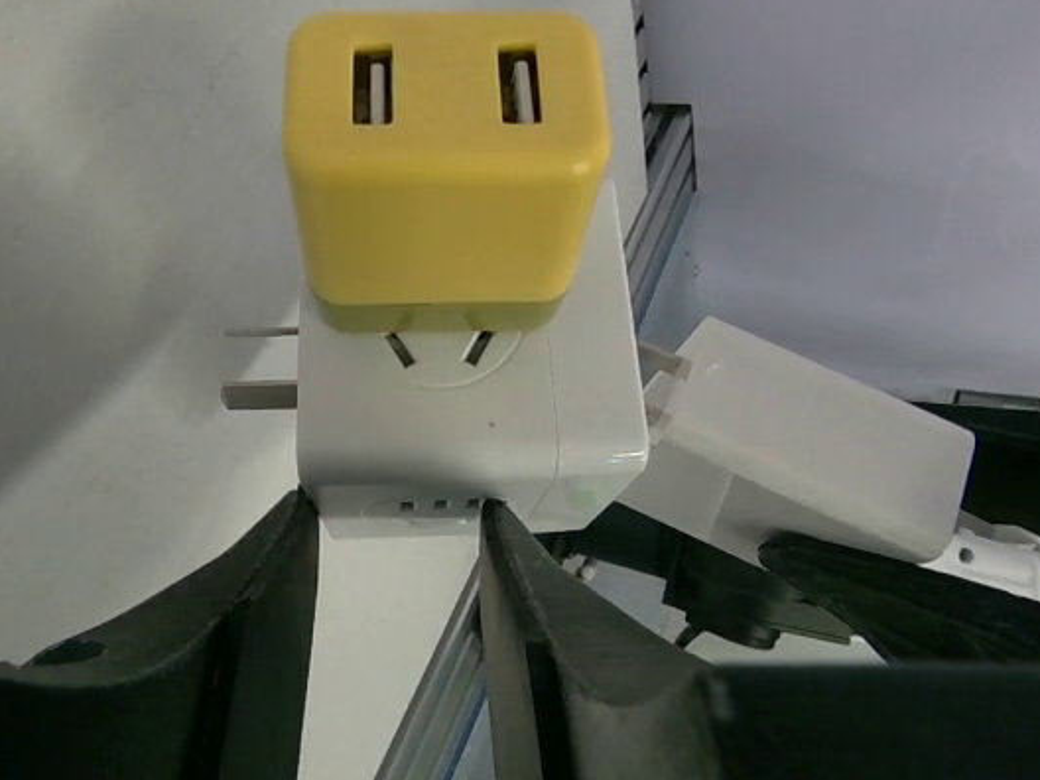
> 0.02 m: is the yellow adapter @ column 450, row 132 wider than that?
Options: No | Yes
Yes
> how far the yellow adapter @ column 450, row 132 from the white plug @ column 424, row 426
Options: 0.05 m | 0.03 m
0.05 m
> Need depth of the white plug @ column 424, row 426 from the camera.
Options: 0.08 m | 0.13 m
0.13 m
